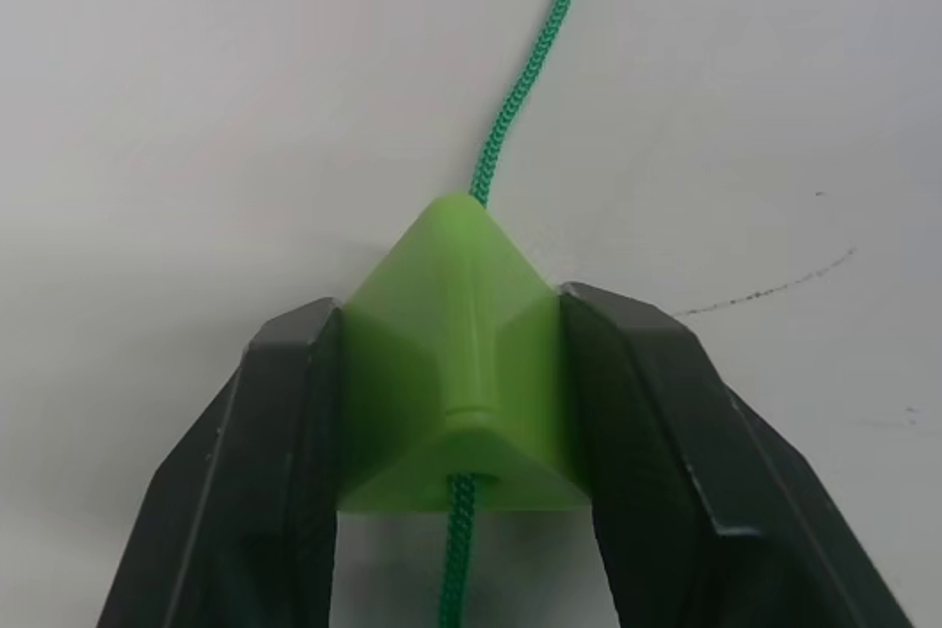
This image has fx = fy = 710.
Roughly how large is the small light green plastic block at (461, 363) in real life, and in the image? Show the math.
True size ≈ 3.5 cm
Opposite edges: (460, 196), (463, 472)
Size in the image = sqrt((463 - 460)^2 + (472 - 196)^2) = 276 px
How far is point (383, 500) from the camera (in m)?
0.088
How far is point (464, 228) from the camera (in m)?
0.084
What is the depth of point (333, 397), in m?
0.083
